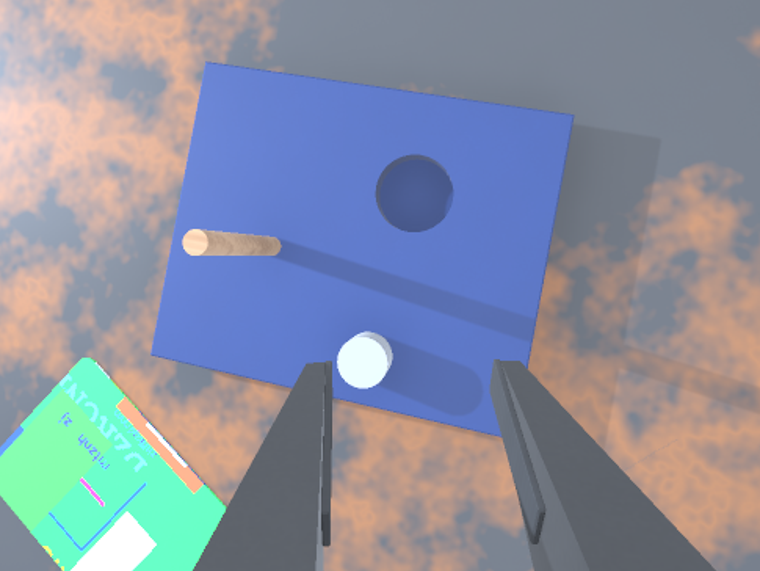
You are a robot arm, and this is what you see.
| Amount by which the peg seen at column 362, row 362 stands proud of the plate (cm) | 1.2 centimeters |
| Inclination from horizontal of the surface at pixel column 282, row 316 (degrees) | 0° |
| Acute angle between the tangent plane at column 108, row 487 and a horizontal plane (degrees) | 0° |
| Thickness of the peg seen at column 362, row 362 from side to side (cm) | 1.3 centimeters |
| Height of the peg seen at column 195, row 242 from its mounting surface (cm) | 5.5 centimeters |
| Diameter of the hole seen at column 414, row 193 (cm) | 2.2 centimeters |
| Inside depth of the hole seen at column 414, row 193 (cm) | 1.0 centimeters |
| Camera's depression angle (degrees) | 82° |
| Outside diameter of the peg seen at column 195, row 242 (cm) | 0.6 centimeters |
